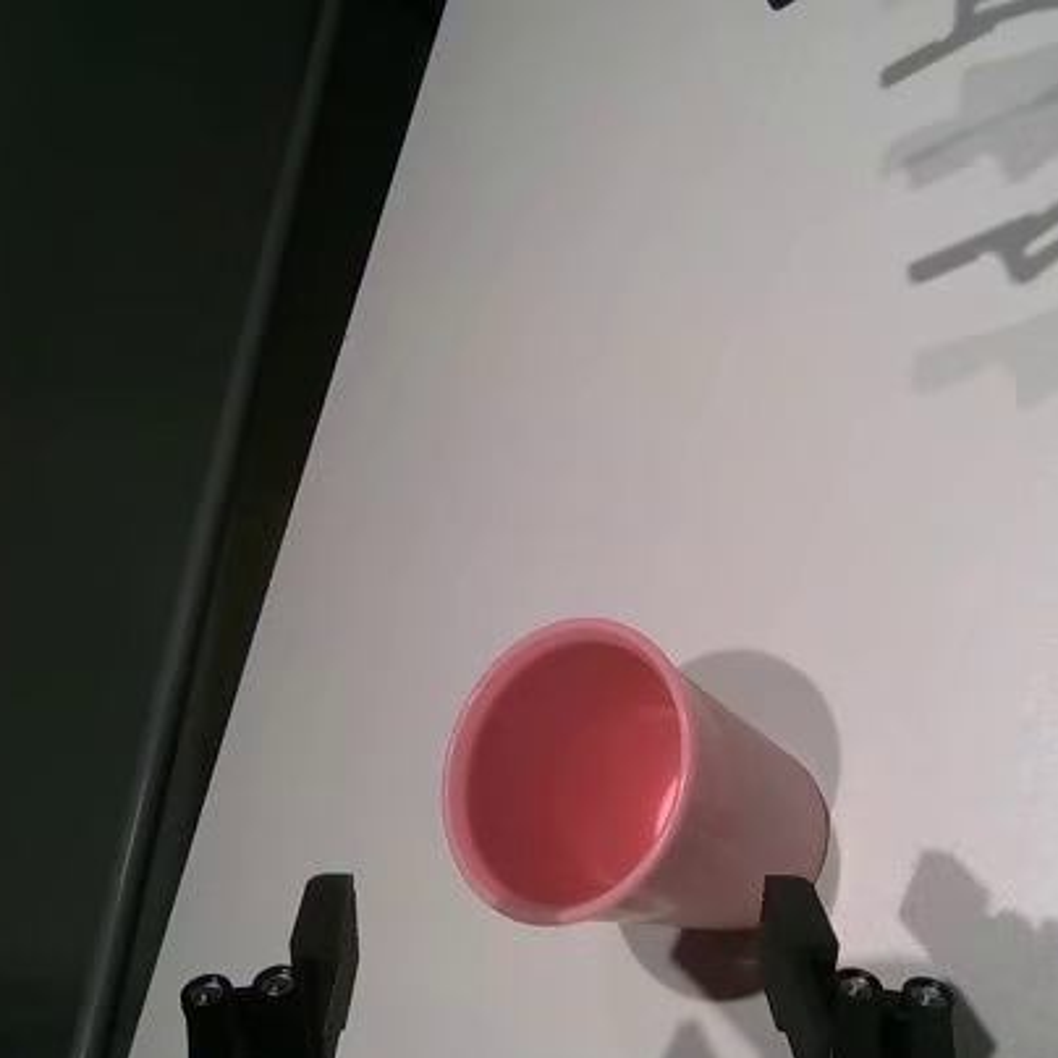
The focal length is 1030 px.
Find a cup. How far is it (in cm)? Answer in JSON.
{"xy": [608, 797], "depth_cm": 26.1}
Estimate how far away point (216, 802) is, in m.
0.444
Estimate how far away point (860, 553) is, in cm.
27.7
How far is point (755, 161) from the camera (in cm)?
35.7
